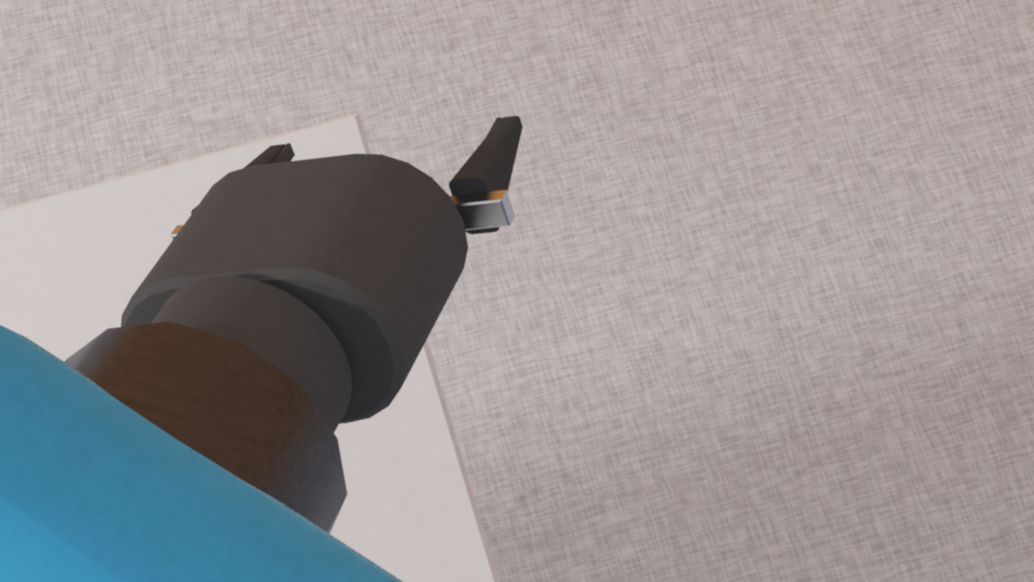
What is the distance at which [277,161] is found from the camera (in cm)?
66.8

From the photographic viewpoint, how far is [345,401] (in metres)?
0.565

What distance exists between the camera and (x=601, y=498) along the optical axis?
4.957 ft

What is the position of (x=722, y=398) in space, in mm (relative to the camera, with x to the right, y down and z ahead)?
(147, 77, 1538)

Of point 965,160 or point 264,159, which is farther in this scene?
point 965,160

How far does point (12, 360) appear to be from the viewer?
1.585 feet

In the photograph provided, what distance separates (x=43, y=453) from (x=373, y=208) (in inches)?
5.75

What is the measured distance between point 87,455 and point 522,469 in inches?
41.94

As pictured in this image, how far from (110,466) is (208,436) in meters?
0.037

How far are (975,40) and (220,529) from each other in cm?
128.1

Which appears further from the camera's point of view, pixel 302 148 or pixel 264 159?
pixel 302 148

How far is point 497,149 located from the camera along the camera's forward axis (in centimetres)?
62.3

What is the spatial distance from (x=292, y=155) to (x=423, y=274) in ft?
0.376

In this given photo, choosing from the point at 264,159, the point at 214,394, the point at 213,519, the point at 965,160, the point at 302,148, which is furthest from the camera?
the point at 965,160

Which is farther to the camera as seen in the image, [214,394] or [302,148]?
[302,148]

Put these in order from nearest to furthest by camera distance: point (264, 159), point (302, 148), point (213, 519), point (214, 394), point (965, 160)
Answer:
point (213, 519), point (214, 394), point (264, 159), point (302, 148), point (965, 160)

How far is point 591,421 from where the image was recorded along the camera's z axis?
153.3cm

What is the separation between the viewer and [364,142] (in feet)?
2.707

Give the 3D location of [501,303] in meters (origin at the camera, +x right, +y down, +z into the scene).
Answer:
(-0.012, 0.009, 1.568)

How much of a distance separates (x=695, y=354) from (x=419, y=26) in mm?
338

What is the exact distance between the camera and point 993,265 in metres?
1.575

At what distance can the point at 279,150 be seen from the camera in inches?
26.51

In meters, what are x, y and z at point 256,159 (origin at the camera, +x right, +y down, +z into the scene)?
(-0.081, -0.041, 0.669)
